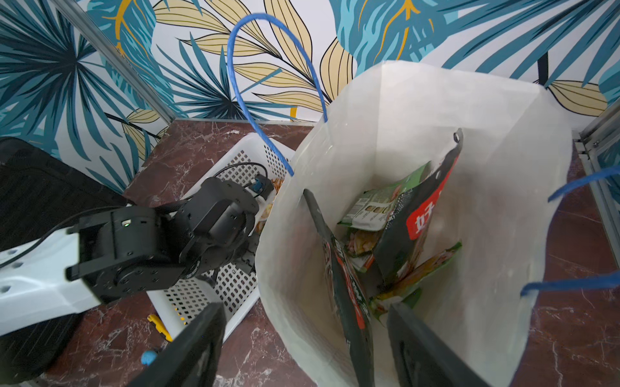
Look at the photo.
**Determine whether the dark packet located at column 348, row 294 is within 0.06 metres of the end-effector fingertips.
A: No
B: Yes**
A: No

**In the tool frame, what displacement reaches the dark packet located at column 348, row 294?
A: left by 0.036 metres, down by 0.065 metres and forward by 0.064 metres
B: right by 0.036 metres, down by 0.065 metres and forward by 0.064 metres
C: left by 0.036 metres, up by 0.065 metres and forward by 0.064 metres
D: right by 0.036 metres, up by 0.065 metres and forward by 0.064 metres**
B: right by 0.036 metres, down by 0.065 metres and forward by 0.064 metres

